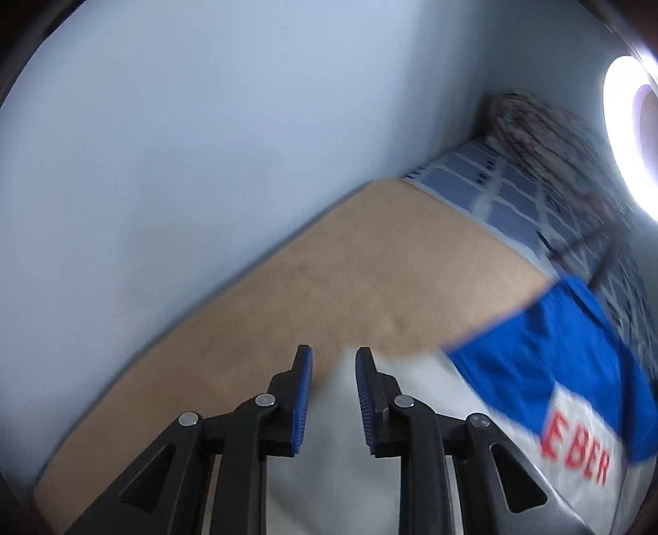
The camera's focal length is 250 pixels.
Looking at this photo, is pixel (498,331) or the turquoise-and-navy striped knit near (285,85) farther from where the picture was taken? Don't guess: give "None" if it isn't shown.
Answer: None
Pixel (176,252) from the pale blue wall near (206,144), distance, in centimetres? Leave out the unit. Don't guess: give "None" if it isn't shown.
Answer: 9.0
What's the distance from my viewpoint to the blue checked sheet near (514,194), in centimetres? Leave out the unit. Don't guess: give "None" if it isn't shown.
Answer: 46.9
